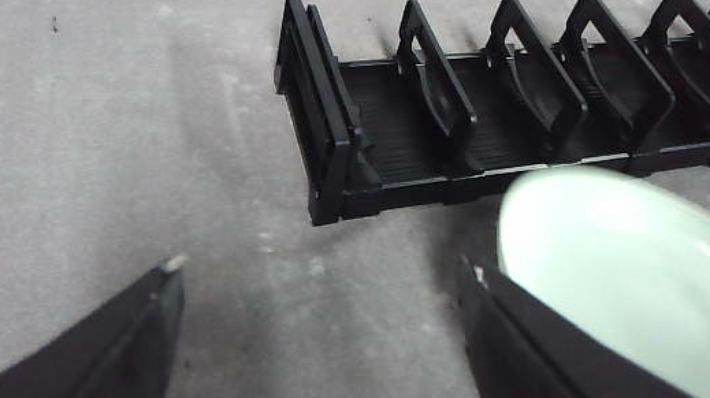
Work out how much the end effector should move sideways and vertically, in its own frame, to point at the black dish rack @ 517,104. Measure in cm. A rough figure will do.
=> Right: 13cm, down: 7cm
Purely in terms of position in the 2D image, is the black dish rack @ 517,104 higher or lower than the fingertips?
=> Higher
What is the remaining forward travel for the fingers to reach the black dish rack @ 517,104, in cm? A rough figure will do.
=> 31cm
